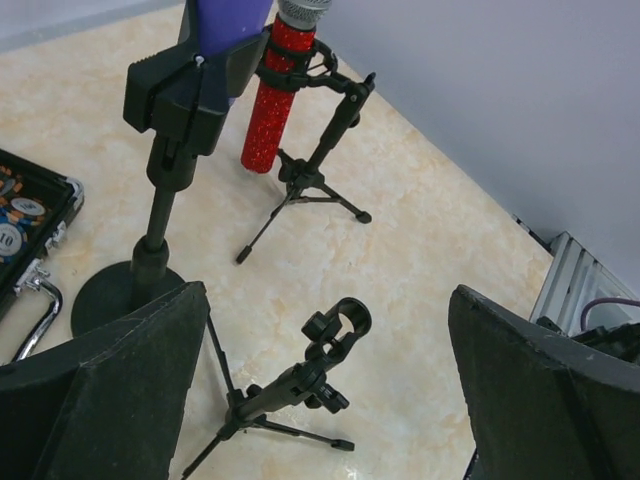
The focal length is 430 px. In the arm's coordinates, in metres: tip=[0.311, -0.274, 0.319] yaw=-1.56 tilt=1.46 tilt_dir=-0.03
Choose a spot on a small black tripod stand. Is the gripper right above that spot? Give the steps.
Small black tripod stand: pixel (299, 385)
Where the gripper would land: (195, 435)
Offset right in the picture ≈ 0.033 m
Offset up in the picture ≈ 0.002 m
Picture right, in the arm's axes = (cos(yaw), sin(yaw)) = (cos(-1.56), sin(-1.56)) = (0.011, -1.000)
Picture up, in the arm's axes = (-sin(yaw), cos(yaw)) = (1.000, 0.011)
Move = offset right × picture right + offset up × picture up = 0.033 × (0.011, -1.000) + 0.002 × (1.000, 0.011) = (0.002, -0.033) m
New position = tip + move = (0.311, -0.274) + (0.002, -0.033) = (0.313, -0.307) m
Length of the move = √(0.002² + (-0.033)²) = 0.033 m
Lined up (within 0.02 m)? 0.033 ≥ 0.02, so no
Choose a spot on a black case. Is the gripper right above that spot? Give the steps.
Black case: pixel (49, 187)
Where the gripper would land: (195, 435)
Offset right in the picture ≈ -0.177 m
Offset up in the picture ≈ 0.201 m
Picture right, in the arm's axes = (cos(yaw), sin(yaw)) = (cos(-1.56), sin(-1.56)) = (0.011, -1.000)
Picture up, in the arm's axes = (-sin(yaw), cos(yaw)) = (1.000, 0.011)
Move = offset right × picture right + offset up × picture up = -0.177 × (0.011, -1.000) + 0.201 × (1.000, 0.011) = (0.199, 0.179) m
New position = tip + move = (0.311, -0.274) + (0.199, 0.179) = (0.510, -0.095) m
Length of the move = √(0.199² + 0.179²) = 0.268 m
Lined up (within 0.02 m)? 0.268 ≥ 0.02, so no
